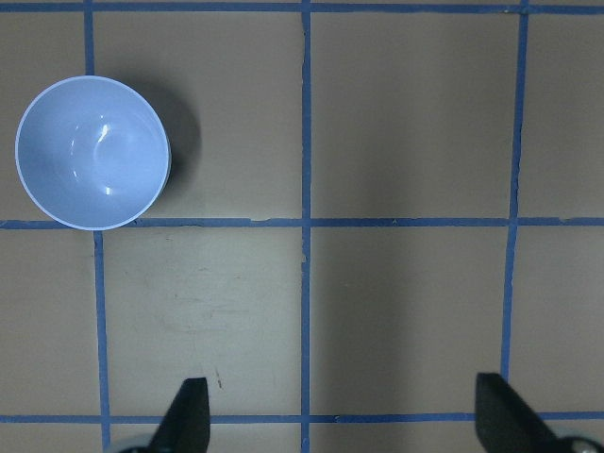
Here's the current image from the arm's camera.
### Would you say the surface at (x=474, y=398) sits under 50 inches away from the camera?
Yep

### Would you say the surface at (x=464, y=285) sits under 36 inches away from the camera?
Yep

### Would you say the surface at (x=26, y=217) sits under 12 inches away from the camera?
Nope

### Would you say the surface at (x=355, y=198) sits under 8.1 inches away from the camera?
Nope

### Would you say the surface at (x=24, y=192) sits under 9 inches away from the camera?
Nope

